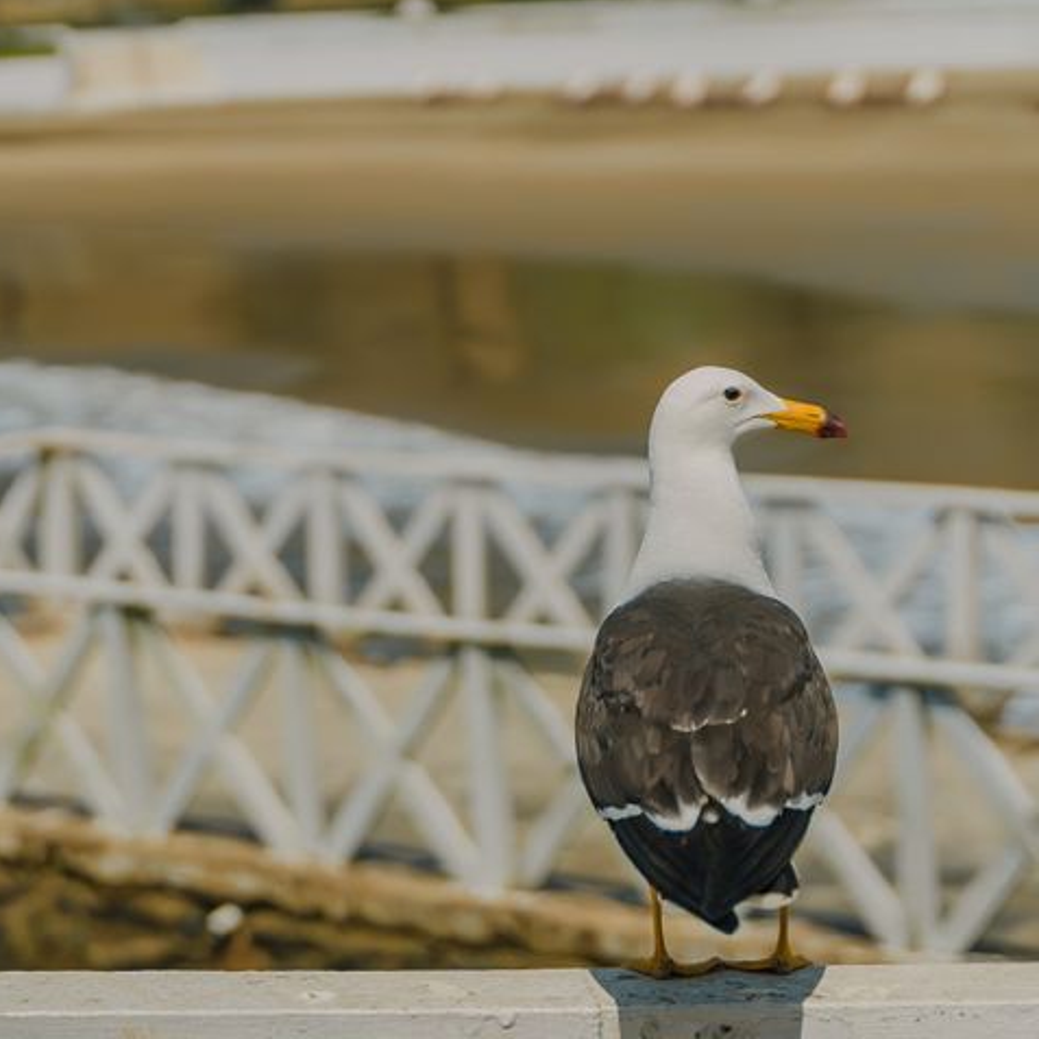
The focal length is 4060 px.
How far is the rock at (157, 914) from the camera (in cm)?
1389.7
